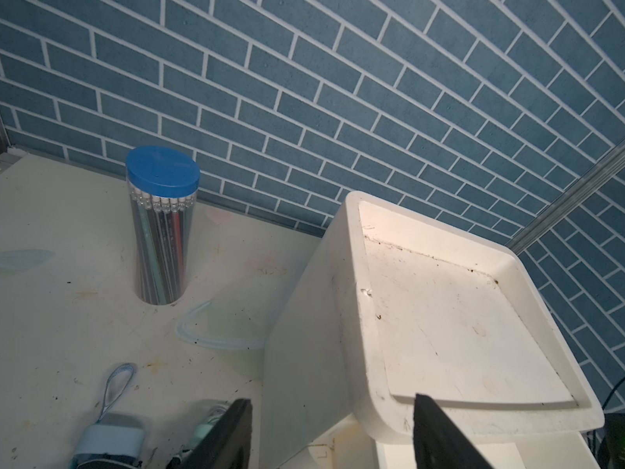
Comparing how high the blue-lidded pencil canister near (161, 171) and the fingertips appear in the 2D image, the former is higher.
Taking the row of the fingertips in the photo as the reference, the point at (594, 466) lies below it.
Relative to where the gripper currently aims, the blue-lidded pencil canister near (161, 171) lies 17.6 cm left and 3.4 cm up.
